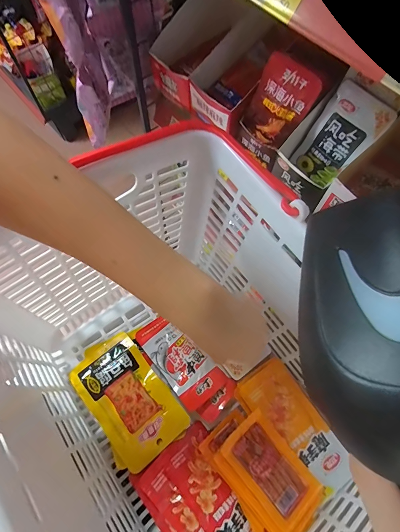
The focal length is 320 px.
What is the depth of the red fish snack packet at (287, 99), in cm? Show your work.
Opposite edges: (303, 64), (256, 140)
Real span ≈ 10.8 cm
Span in pixels = √((303 − 256)² + (140 − 64)²) = 89 px
Depth = focal length × real span ÷ span in pixels = 320 × 10.8 ÷ 89 = 38.8 cm
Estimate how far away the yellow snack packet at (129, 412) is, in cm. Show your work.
Opposite edges: (85, 350), (161, 451)
Real span ≈ 15.9 cm
Span in pixels = √((161 − 85)² + (451 − 350)²) = 126 px
Depth = focal length × real span ÷ span in pixels = 320 × 15.9 ÷ 126 = 40.4 cm
